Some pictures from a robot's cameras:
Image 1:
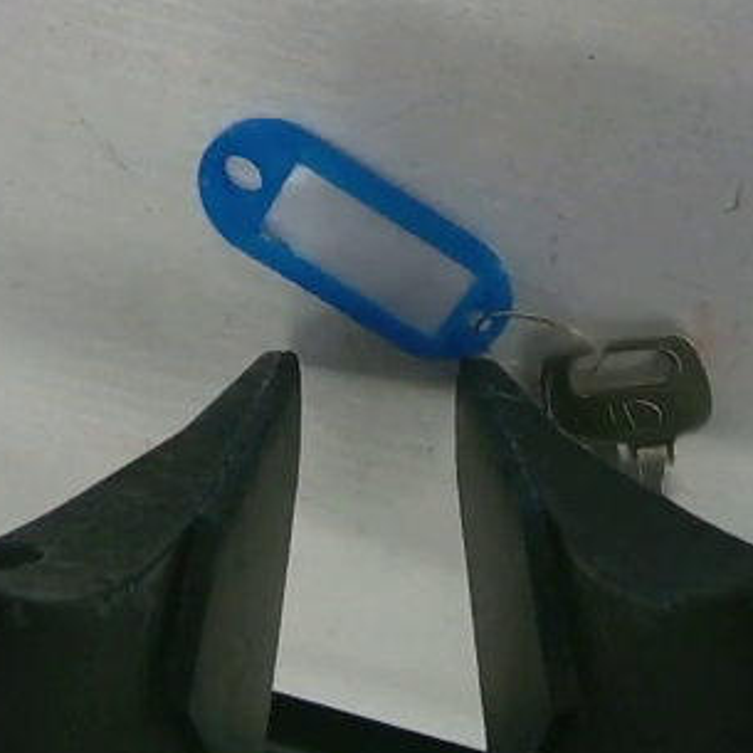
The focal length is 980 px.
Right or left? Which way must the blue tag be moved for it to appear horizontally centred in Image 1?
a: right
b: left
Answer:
a
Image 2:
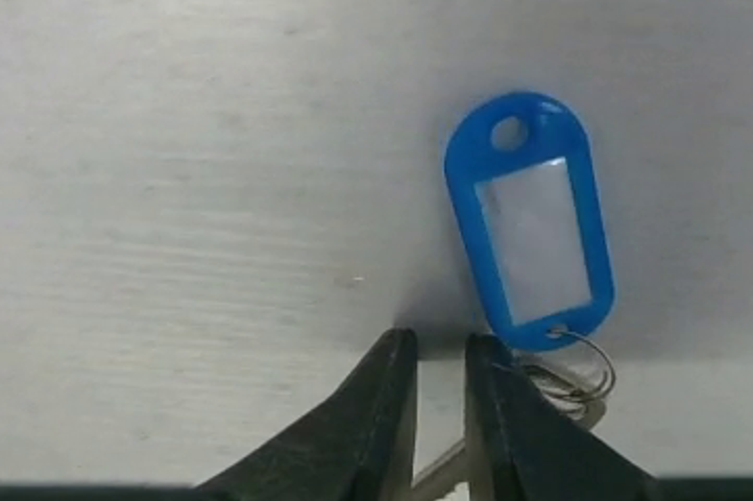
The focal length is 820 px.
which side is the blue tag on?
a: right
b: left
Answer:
a
